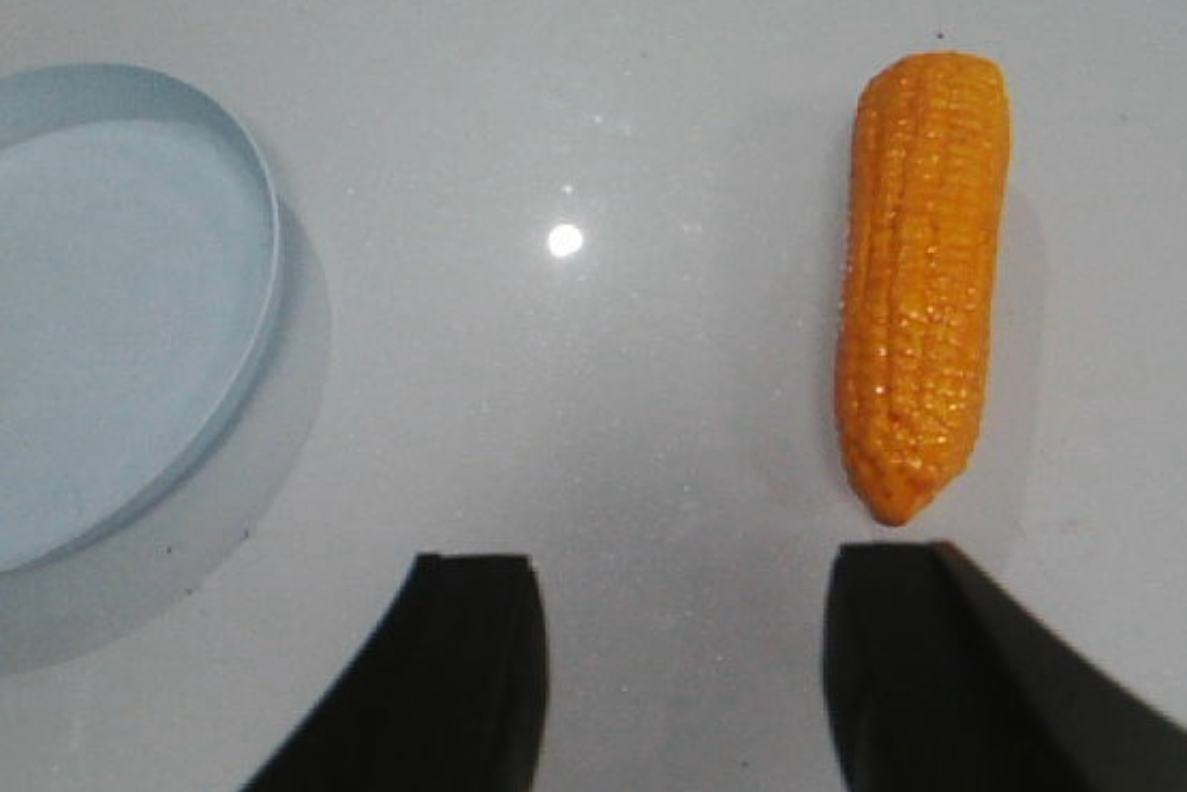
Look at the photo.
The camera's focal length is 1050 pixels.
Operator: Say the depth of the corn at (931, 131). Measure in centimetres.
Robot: Somewhere near 28.4 centimetres.
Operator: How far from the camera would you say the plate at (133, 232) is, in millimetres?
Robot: It's roughly 361 millimetres from the lens.
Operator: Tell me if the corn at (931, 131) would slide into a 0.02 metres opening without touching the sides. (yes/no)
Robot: No
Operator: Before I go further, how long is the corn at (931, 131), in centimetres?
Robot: Somewhere around 12.9 centimetres.
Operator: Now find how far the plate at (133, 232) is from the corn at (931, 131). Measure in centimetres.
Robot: 26.4 centimetres
